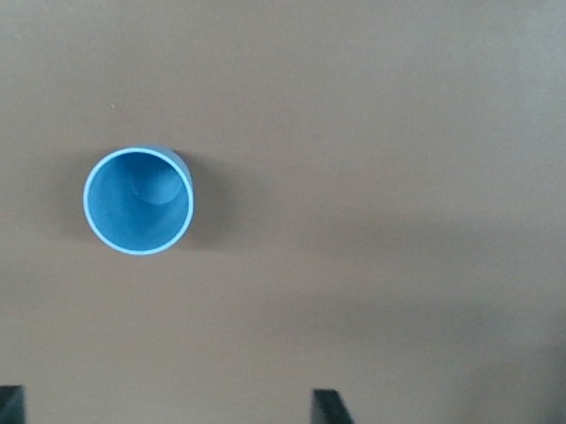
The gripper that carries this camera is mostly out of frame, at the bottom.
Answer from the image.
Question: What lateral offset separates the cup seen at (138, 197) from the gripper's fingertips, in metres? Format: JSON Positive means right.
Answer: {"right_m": -0.049}

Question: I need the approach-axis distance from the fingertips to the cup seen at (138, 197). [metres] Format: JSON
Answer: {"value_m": 0.329}

